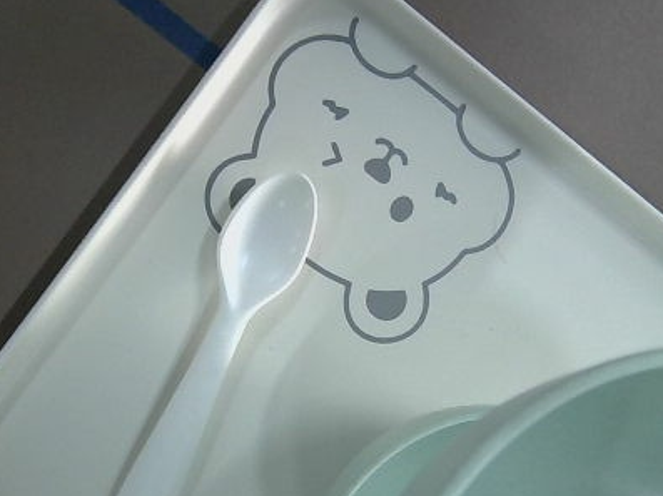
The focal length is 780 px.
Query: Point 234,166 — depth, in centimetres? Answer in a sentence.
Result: The camera is separated from point 234,166 by 29.4 centimetres.
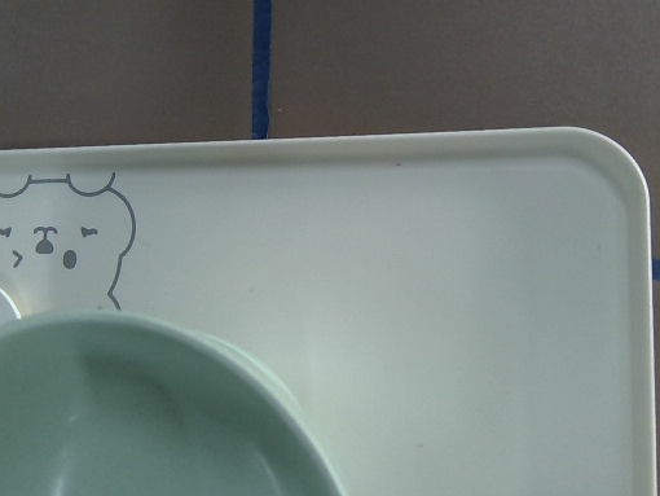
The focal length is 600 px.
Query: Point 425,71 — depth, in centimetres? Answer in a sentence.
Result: The camera is separated from point 425,71 by 29.8 centimetres.
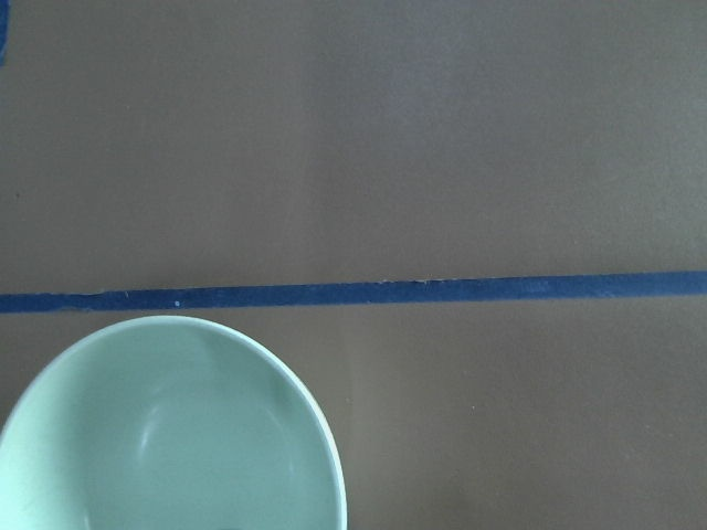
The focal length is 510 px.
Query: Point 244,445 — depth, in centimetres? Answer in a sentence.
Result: The camera is separated from point 244,445 by 22.5 centimetres.
